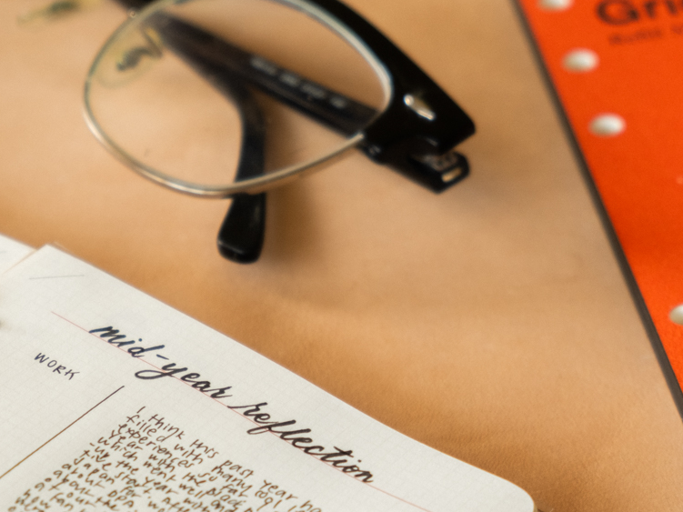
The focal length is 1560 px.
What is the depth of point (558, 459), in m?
0.201
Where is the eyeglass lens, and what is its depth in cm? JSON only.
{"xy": [233, 87], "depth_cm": 25.1}
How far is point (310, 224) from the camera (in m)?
0.232
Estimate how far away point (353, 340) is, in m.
0.216
